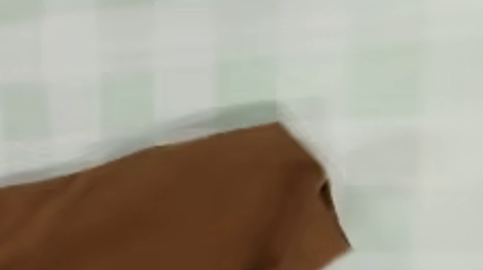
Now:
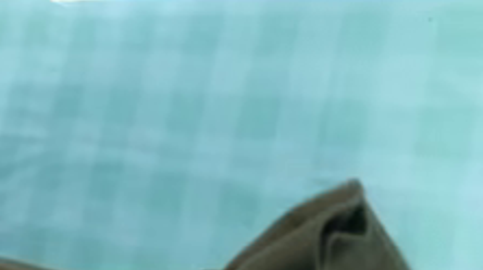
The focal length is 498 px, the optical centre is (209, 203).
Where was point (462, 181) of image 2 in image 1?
[270, 25]
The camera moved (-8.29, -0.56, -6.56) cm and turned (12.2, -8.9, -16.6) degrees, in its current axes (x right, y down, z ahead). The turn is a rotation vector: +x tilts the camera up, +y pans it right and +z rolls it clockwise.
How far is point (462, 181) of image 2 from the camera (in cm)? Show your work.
Match in image 1: (270, 25)
Lens distortion: small
Corrected for the turn = (270, 25) rotated by (-12.2, 8.9, 16.6) degrees = (379, 167)
Disparity in x = 379 - 462 = -83 px
Pixels from centre = 379 - 209 = 170 px
Depth = (focal length * move right - pixels from centre * move ahead) / disparity = (498 * (-8.29) - 170 * (-6.56)) / (-83) = (-4128.42 - (-1115.2)) / (-83) = -3013.22 / (-83) = 36.3 cm
